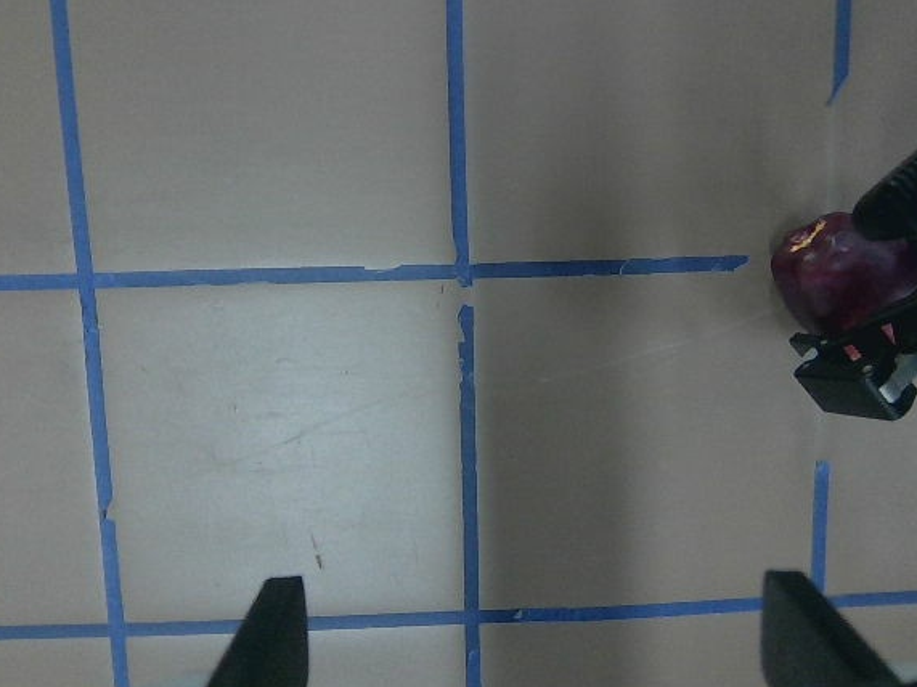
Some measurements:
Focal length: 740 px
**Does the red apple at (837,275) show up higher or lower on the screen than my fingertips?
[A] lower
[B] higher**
[B]

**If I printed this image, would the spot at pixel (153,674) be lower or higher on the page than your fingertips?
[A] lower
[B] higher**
[A]

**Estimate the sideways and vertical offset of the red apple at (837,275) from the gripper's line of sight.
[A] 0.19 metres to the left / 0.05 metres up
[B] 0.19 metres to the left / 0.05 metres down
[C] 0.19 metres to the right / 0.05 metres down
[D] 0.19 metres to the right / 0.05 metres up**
[D]

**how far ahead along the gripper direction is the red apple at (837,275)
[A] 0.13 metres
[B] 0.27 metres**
[B]

